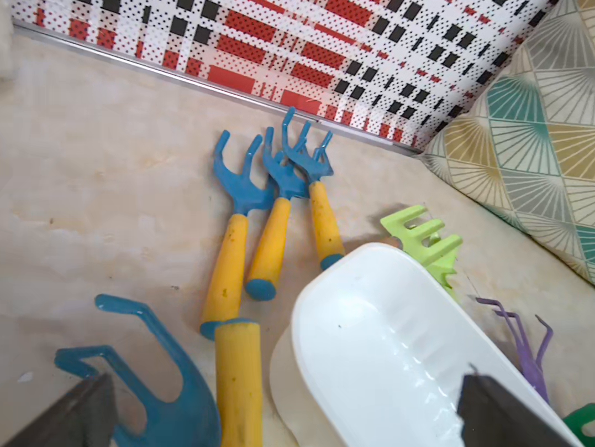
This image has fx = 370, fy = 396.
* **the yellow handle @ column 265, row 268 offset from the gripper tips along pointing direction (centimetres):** 17.8
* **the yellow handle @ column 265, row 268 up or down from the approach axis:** down
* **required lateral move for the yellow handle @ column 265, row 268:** left
